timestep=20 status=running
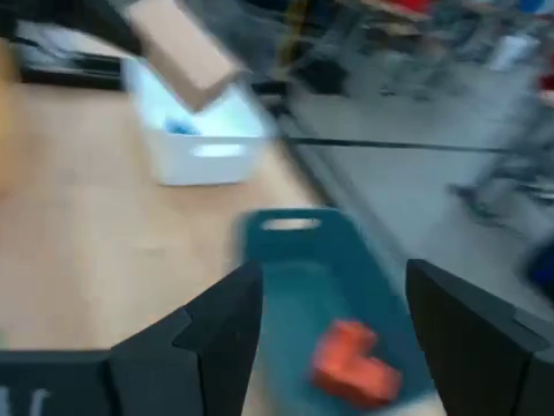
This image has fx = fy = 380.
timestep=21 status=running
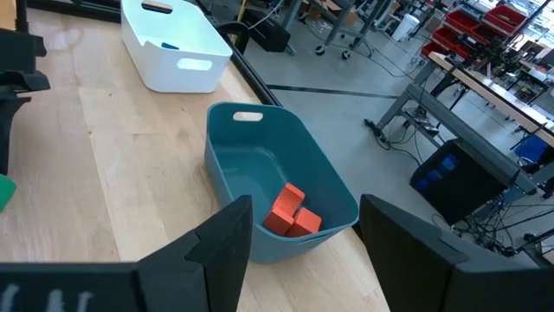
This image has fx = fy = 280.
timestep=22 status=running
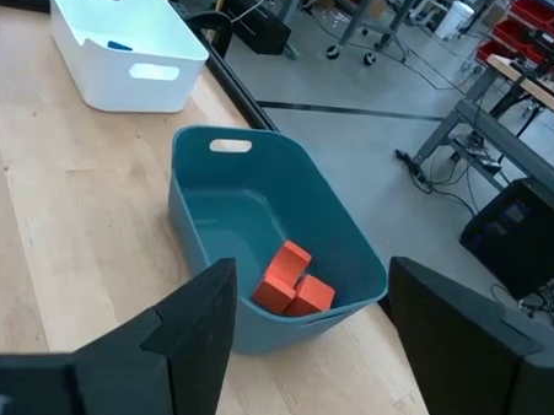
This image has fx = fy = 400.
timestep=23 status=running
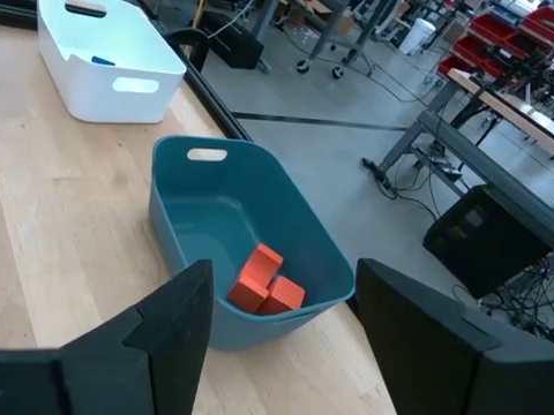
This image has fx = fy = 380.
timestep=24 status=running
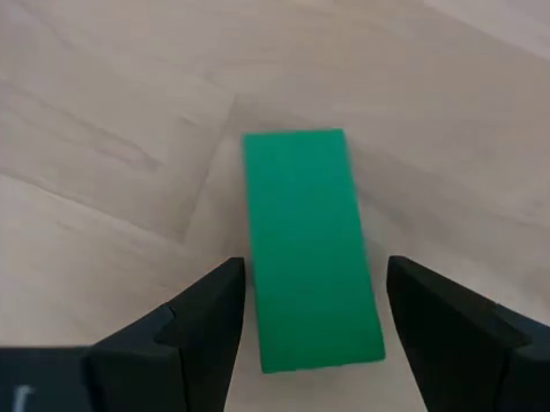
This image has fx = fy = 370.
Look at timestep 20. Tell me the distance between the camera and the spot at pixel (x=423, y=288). approximately 90 millimeters
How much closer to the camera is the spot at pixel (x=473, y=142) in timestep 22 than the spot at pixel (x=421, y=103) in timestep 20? 986 millimeters
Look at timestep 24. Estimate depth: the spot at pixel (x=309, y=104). approximately 106 millimeters
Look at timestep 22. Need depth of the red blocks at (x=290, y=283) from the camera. approximately 357 millimeters
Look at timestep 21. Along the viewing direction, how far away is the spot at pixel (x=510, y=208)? approximately 2578 millimeters
